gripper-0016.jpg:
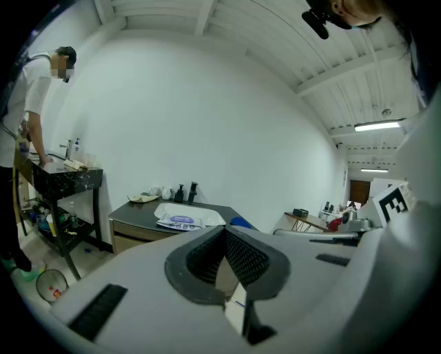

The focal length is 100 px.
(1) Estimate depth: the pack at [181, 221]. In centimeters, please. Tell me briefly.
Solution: Roughly 44.3 centimetres.
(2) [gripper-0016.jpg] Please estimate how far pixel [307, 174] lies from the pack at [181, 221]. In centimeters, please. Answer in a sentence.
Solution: It comes to 194.3 centimetres.
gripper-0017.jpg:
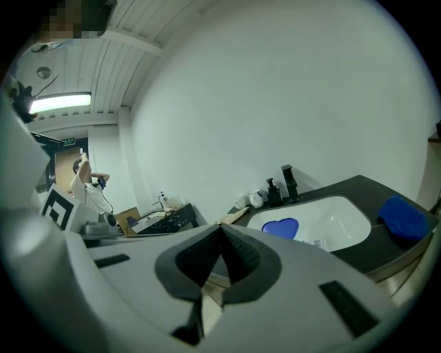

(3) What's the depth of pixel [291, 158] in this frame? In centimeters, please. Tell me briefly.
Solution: Close to 47.6 centimetres.
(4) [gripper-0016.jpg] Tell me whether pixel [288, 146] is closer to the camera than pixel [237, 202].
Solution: No
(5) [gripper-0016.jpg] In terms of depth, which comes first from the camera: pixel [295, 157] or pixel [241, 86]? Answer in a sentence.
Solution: I'd say pixel [241, 86].
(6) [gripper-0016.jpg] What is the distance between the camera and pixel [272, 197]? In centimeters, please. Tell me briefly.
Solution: Around 120.8 centimetres.
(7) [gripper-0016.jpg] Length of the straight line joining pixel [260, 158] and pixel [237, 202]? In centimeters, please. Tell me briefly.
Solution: Straight line: 53.8 centimetres.
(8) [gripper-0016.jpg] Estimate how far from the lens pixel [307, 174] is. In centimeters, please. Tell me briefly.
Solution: Estimated at 146.2 centimetres.
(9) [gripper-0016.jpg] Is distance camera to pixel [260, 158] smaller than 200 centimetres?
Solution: Yes
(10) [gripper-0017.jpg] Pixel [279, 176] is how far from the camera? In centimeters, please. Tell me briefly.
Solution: Estimated at 52.6 centimetres.
